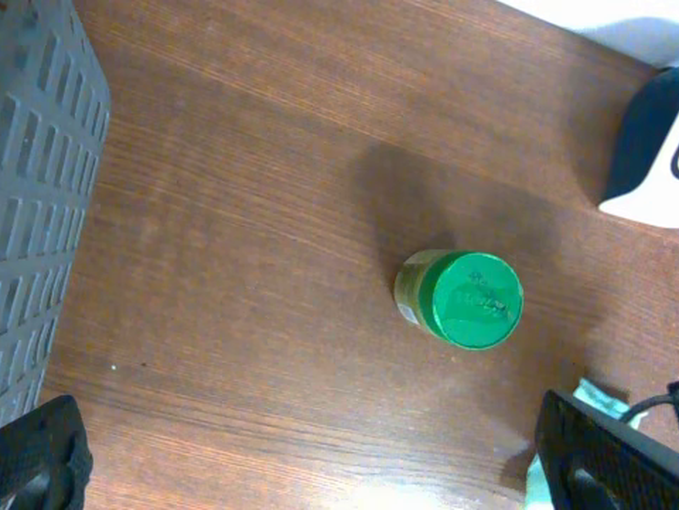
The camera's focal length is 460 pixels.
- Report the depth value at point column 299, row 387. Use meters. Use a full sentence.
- From the lens, point column 299, row 387 is about 0.377 m away.
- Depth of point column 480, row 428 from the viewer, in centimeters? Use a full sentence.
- Point column 480, row 428 appears at a camera distance of 41.1 cm.
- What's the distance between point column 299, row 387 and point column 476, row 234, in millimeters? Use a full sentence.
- In the real scene, point column 299, row 387 and point column 476, row 234 are separated by 200 mm, point to point.
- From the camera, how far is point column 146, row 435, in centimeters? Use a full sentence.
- Point column 146, row 435 appears at a camera distance of 35.3 cm.
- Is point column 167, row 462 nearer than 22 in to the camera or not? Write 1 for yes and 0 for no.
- 1
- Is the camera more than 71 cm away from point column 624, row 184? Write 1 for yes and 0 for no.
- 0
